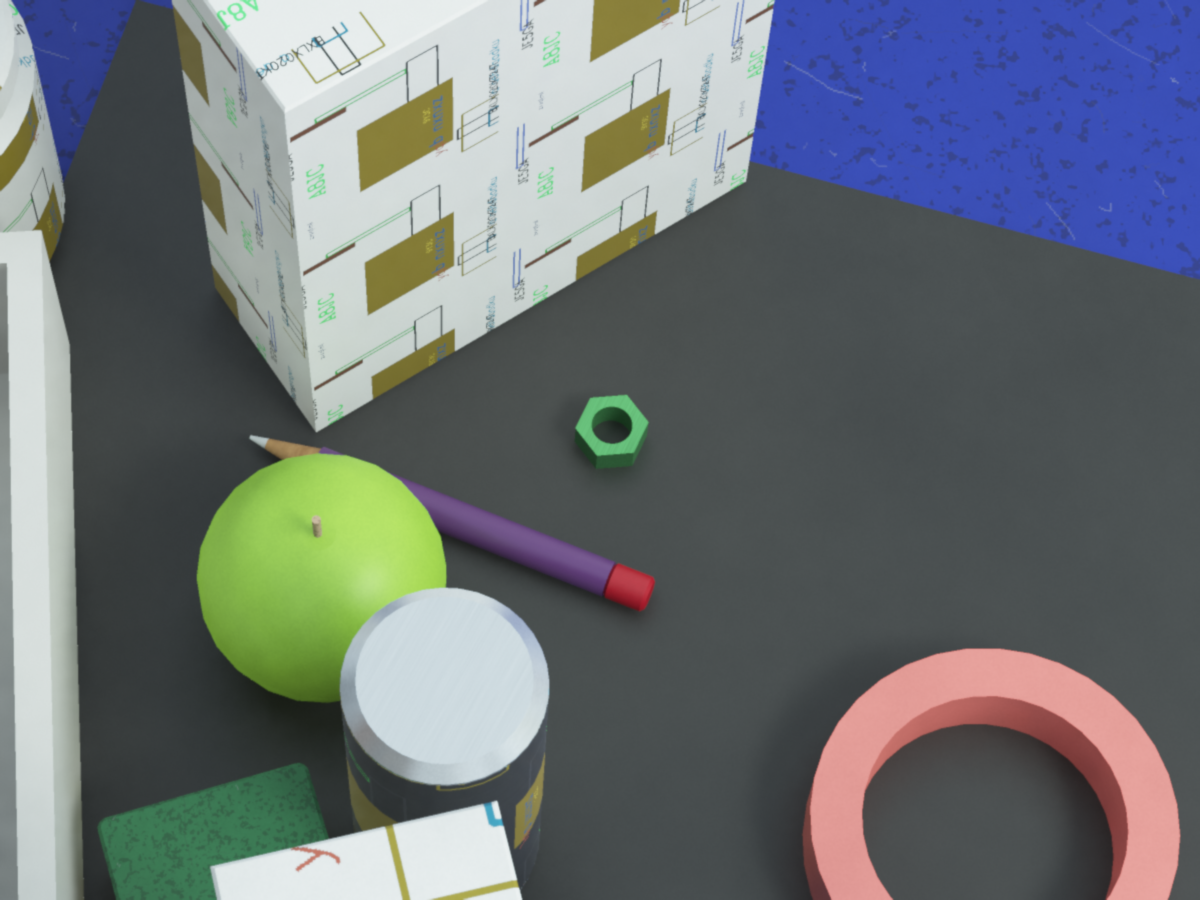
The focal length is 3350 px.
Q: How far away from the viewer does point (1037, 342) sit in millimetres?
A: ~1040 mm
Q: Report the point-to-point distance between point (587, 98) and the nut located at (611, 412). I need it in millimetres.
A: ~118 mm
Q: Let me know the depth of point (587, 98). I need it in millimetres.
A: ~940 mm
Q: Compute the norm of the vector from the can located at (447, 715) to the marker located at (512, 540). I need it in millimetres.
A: ~159 mm
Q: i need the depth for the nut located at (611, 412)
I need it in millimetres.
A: ~1018 mm
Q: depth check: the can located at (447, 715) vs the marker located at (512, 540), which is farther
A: The marker
